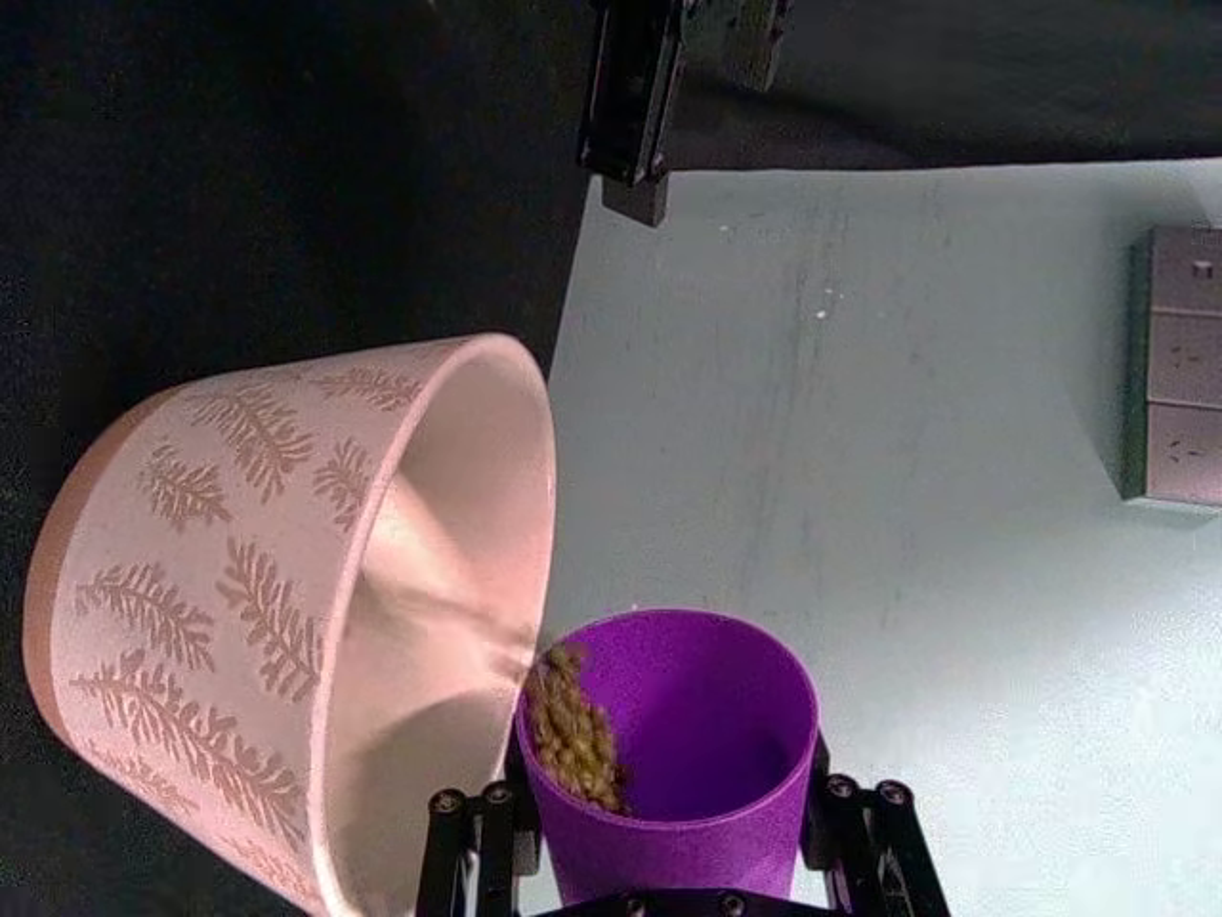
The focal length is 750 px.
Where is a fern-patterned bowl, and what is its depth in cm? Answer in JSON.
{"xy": [287, 587], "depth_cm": 12.2}
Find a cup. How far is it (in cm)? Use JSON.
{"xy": [711, 705], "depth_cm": 16.1}
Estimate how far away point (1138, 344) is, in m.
0.713
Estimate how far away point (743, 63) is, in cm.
26.1
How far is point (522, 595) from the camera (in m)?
0.242
